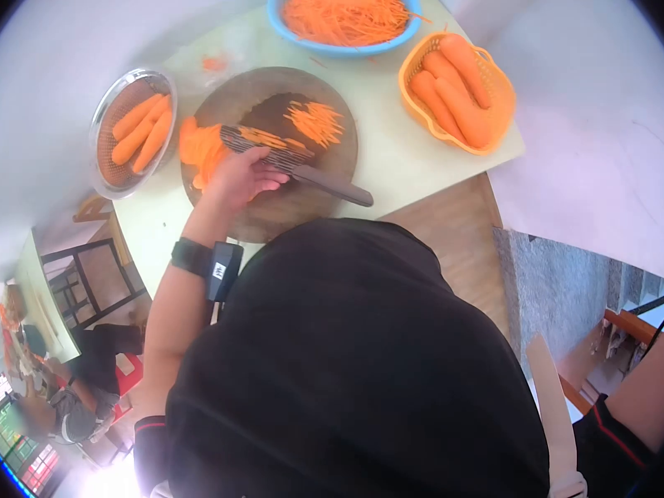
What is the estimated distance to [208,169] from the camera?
377 mm

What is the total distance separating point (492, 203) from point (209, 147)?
136.4 centimetres

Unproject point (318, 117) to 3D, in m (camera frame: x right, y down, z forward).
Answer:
(-0.022, -0.231, 0.406)

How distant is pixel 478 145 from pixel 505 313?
1.382 meters

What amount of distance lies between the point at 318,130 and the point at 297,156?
0.239 feet

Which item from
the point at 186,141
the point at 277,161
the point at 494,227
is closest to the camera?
the point at 277,161

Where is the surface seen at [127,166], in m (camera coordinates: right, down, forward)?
(-0.485, -0.194, 0.439)

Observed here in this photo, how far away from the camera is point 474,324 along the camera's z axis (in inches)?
7.00

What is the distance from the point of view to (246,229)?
44.3cm

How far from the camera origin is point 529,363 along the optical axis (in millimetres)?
1266

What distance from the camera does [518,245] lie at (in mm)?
1118

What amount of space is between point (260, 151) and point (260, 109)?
1.052 meters

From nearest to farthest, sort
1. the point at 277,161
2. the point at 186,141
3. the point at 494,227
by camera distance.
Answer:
1. the point at 277,161
2. the point at 186,141
3. the point at 494,227

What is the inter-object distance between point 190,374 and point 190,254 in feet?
0.539

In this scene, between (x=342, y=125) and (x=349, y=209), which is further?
(x=349, y=209)

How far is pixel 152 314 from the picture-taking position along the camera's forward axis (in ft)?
0.793

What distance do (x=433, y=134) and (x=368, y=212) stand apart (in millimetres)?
191

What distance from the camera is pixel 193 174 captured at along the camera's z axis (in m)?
0.420

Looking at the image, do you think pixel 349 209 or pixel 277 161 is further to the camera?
pixel 349 209

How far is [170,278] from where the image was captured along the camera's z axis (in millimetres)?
258

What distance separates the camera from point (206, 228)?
11.10 inches

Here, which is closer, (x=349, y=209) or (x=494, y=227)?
(x=349, y=209)

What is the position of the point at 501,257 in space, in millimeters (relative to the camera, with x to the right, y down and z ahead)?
(972, 50, 1233)
